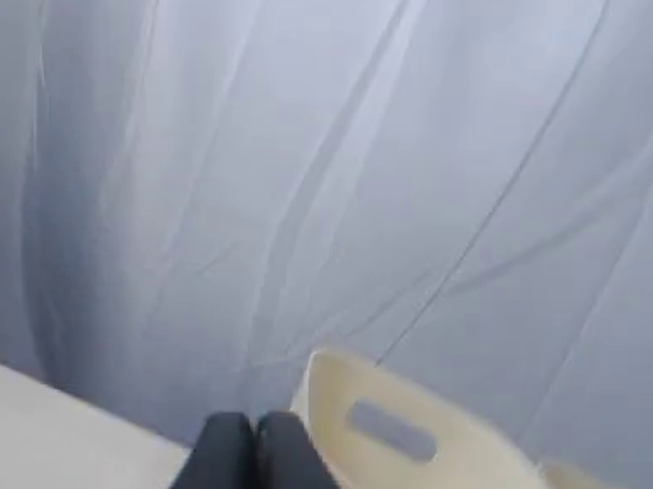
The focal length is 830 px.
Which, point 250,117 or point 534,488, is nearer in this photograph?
point 534,488

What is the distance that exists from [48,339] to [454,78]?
1.690 feet

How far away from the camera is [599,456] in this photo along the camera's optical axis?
86.4cm

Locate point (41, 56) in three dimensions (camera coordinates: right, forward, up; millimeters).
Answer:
(-289, 824, 191)

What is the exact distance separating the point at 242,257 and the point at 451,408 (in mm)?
266

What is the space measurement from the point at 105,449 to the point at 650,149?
561 mm

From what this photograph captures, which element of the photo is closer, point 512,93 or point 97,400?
point 512,93

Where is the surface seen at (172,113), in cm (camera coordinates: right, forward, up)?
(-14.9, 79.9, 12.7)

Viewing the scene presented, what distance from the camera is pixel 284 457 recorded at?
10.0 centimetres

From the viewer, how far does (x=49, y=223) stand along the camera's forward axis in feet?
2.850

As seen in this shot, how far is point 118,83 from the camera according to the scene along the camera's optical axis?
2.640 feet

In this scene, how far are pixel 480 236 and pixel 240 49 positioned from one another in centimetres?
29.1

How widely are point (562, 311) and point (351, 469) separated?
0.981 feet

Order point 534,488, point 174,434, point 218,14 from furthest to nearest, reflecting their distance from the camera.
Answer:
1. point 174,434
2. point 218,14
3. point 534,488

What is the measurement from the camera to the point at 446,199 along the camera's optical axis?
0.809 meters

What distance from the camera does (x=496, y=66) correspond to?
0.787 meters

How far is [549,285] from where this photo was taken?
833mm

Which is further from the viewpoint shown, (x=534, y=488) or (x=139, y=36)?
(x=139, y=36)

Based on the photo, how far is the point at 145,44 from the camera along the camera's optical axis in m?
0.789

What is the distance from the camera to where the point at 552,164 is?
2.656 feet

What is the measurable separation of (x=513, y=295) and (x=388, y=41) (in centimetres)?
27.4

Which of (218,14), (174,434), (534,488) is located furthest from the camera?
(174,434)

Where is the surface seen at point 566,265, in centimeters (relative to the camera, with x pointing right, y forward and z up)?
(22.9, 83.0, -2.0)
